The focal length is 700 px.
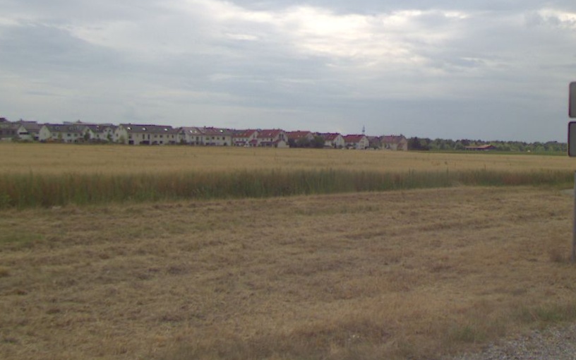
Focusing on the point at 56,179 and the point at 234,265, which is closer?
the point at 234,265

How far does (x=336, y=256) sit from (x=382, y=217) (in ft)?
19.3

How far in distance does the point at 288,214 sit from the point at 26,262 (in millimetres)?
8191

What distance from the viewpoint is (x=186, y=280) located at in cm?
905

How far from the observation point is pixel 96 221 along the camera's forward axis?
15130mm

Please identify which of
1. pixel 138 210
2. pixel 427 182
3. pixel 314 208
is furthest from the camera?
pixel 427 182

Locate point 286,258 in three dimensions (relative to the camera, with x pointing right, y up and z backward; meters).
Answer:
(0.00, -1.16, -10.83)

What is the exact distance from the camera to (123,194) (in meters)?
20.9

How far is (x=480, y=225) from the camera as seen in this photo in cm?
1605

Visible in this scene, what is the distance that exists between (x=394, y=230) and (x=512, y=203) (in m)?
8.62

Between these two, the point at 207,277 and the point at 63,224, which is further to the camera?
the point at 63,224

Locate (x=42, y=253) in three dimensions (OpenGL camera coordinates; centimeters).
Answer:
(-372, -107, -1104)

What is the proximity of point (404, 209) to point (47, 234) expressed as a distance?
9.12 metres

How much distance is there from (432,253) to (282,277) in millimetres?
3418

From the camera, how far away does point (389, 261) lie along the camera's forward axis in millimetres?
11116

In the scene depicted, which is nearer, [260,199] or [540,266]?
[540,266]

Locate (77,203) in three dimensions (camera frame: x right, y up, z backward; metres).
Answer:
(-5.58, -0.60, -19.18)

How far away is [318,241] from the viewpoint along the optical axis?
40.8 ft

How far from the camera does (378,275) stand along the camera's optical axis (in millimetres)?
9312

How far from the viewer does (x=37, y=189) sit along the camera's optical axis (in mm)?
19029

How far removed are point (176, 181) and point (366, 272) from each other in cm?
1363

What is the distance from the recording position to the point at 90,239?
12.6 meters

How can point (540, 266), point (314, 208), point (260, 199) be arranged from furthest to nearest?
point (260, 199) > point (314, 208) > point (540, 266)
